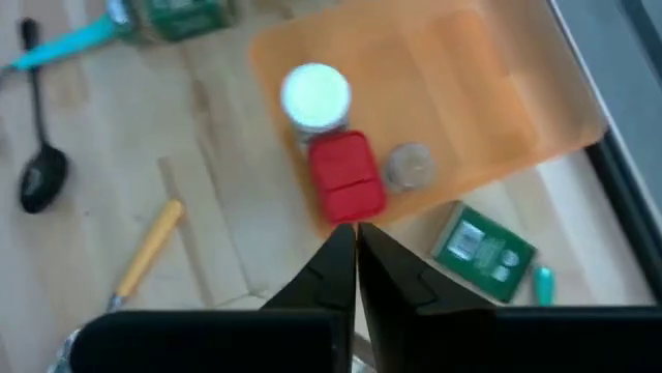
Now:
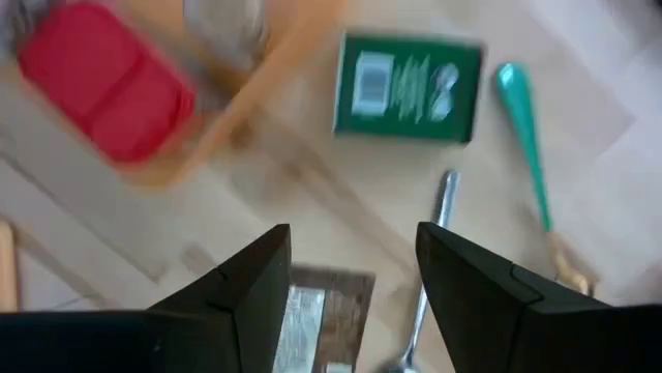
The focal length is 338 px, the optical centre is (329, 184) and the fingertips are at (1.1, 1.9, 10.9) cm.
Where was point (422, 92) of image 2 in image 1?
[493, 261]
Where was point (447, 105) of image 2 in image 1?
[504, 275]
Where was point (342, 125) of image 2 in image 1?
[441, 255]
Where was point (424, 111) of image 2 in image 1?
[489, 271]
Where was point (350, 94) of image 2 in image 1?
[451, 240]
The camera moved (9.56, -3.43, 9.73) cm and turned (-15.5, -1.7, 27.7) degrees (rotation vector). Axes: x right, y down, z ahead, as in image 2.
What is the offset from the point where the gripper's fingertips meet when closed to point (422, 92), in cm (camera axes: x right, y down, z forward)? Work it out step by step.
Match in image 1: (493, 261)
Lens distortion: small
Without the rotation = (493, 261) rotated by (15.5, 1.7, -27.7) degrees = (502, 83)
Parallax in x = 502 − 422 = 80 px
Pixels from centre = 502 − 329 = 173 px
Depth = (focal length × move right − pixels from centre × move ahead) ÷ parallax = (338 × 9.56 − 173 × 9.73) ÷ 80 = (3231.28 − 1683.29) ÷ 80 = 1547.99 ÷ 80 = 19.3 cm
Right of the camera = (x − centre x) × depth ÷ focal length = (422 − 329) × 19.3 ÷ 338 = 5.3 cm
Down from the camera = (y − centre y) × depth ÷ focal length = (92 − 184) × 19.3 ÷ 338 = -5.3 cm
From the fingertips = (right, down, depth) − fingertips = (5.3, -5.3, 19.3) − (1.1, 1.9, 10.9) = (4.2, -7.2, 8.4) cm
Would the fingertips close on that exact spot? no
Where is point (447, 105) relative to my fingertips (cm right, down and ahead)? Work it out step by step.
Match in image 1: (504, 275)
Lens distortion: small
Without the rotation = (504, 275) rotated by (15.5, 1.7, -27.7) degrees = (517, 91)
Parallax in x = 517 − 447 = 70 px
Pixels from centre = 517 − 329 = 188 px
Depth = (focal length × move right − pixels from centre × move ahead) ÷ parallax = (338 × 9.56 − 188 × 9.73) ÷ 70 = (3231.28 − 1829.24) ÷ 70 = 1402.04 ÷ 70 = 20.0 cm
Right of the camera = (x − centre x) × depth ÷ focal length = (447 − 329) × 20.0 ÷ 338 = 7.0 cm
Down from the camera = (y − centre y) × depth ÷ focal length = (105 − 184) × 20.0 ÷ 338 = -4.7 cm
From the fingertips = (right, down, depth) − fingertips = (7.0, -4.7, 20.0) − (1.1, 1.9, 10.9) = (5.9, -6.6, 9.1) cm
Would the fingertips close on that exact spot? no
